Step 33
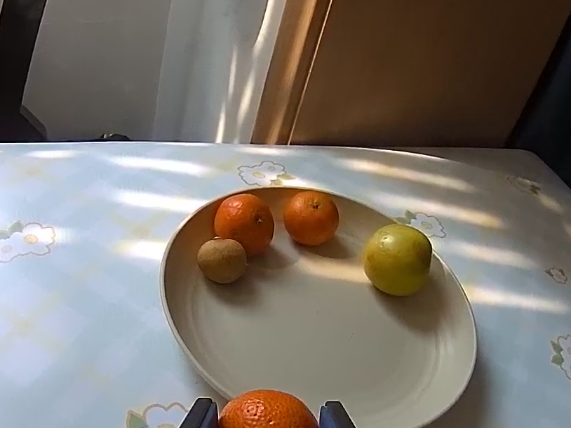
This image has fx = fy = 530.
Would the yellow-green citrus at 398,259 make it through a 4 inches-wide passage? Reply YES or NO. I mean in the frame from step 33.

YES

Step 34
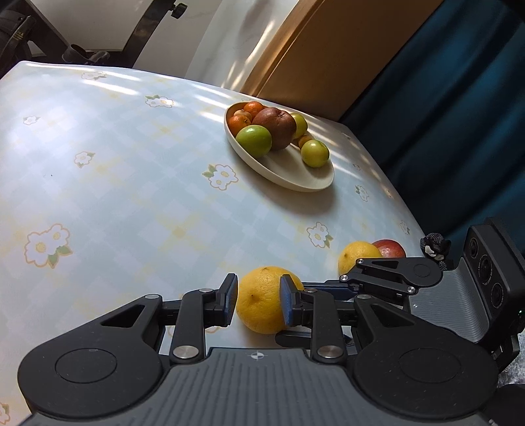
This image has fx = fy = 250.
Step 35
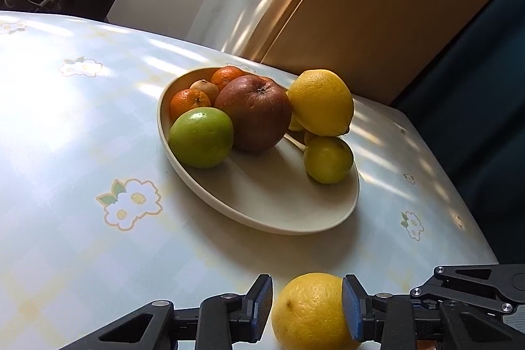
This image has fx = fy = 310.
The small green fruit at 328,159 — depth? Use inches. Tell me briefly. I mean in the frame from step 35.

Estimated at 11.1 inches.

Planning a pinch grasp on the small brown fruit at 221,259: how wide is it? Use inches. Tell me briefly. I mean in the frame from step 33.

It measures about 1.1 inches.

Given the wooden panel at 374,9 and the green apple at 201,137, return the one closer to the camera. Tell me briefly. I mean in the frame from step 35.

The nearer one is the green apple.

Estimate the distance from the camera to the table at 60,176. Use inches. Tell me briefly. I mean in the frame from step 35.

Looks like 6.4 inches.

